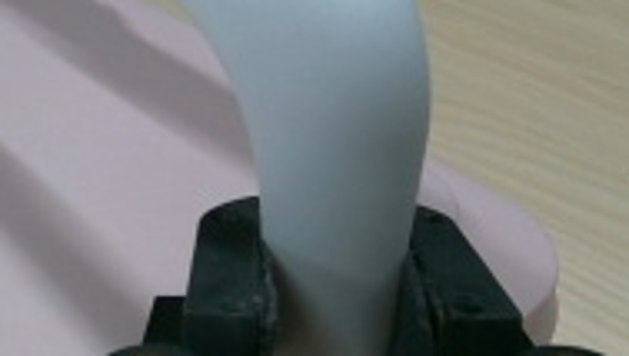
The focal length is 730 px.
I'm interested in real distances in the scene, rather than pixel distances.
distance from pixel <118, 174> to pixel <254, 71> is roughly 9 cm
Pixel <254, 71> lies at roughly 8 cm from the camera.
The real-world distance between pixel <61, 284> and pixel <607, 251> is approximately 28 cm.
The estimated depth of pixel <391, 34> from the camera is 7 cm.
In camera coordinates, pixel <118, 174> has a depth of 16 cm.
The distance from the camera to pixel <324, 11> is 7 cm.
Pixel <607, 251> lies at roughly 34 cm from the camera.
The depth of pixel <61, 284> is 11 cm.
